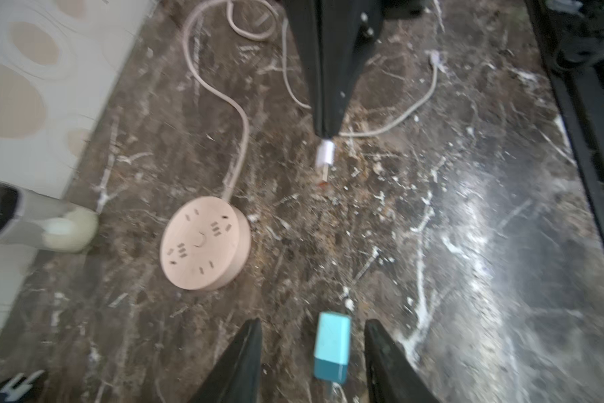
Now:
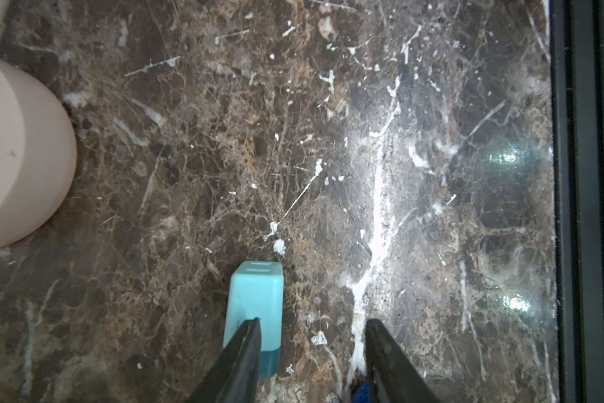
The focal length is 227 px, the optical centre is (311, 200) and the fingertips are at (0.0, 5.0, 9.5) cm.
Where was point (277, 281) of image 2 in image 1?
[345, 320]
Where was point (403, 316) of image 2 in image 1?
[452, 378]
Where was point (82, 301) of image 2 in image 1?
[242, 324]
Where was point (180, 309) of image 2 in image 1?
[289, 337]
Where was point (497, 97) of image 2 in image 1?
[522, 197]
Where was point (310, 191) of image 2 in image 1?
[369, 268]
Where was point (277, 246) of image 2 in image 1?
[348, 304]
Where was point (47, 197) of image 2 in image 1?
[238, 265]
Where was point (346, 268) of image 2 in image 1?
[398, 327]
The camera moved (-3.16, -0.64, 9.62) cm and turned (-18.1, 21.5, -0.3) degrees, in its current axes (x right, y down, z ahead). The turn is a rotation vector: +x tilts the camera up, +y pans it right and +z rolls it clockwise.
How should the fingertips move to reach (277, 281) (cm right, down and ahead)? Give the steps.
Match in image 1: (345, 320)
Lens distortion: small, but non-square pixels can throw off triangulation
Estimated depth ≈ 11.1 cm
Right of the camera ≈ -1.7 cm
Down from the camera ≈ 3.7 cm
Offset = (right, down, depth) - fingertips = (-1.7, 3.7, 11.1) - (0.0, 5.0, 9.5) = (-1.7, -1.3, 1.6) cm
Would the fingertips close on that exact spot? no
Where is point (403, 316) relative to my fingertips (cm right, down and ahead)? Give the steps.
Match in image 1: (452, 378)
Lens distortion: small
Corrected for the turn = (452, 378) rotated by (18.1, -21.5, 0.3) degrees = (340, 269)
Shift in x = 340 - 403 = -63 px
Pixels from centre = 340 - 311 = 29 px
Depth = (focal length · move right - pixels from centre · move ahead) / shift = (227 · (-3.16) - 29 · 9.62) / (-63) = (-717.32 - 278.98) / (-63) = -996.3 / (-63) = 15.8 cm
Right of the camera ≈ 6.4 cm
Down from the camera ≈ 7.6 cm
Offset = (right, down, depth) - fingertips = (6.4, 7.6, 15.8) - (0.0, 5.0, 9.5) = (6.4, 2.6, 6.3) cm
Would the fingertips close on that exact spot? no
